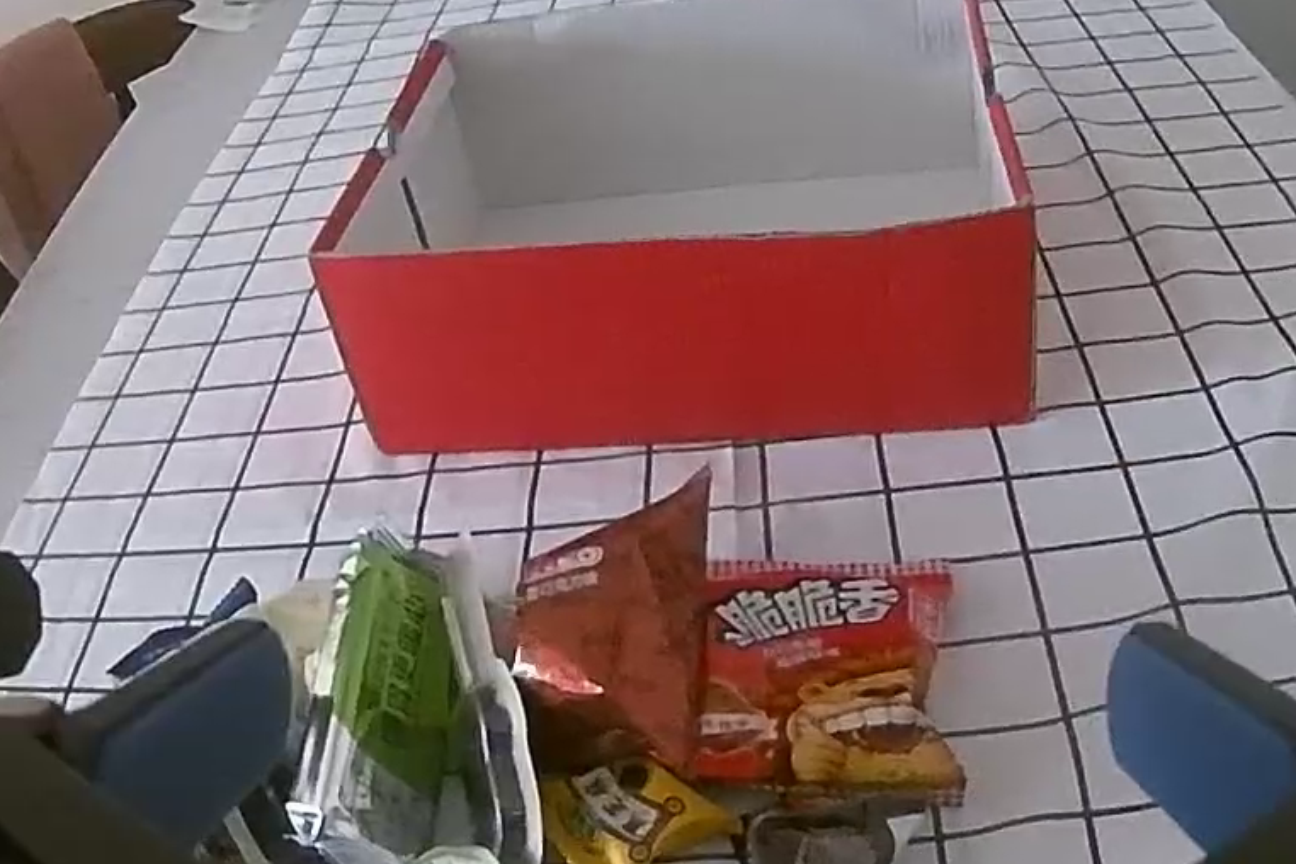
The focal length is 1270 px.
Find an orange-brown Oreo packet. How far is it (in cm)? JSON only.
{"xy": [613, 604], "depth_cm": 36.9}
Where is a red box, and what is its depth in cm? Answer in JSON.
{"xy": [613, 296], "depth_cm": 46.0}
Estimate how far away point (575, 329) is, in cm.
47.3
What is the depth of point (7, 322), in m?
0.677
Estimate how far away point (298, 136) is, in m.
0.801
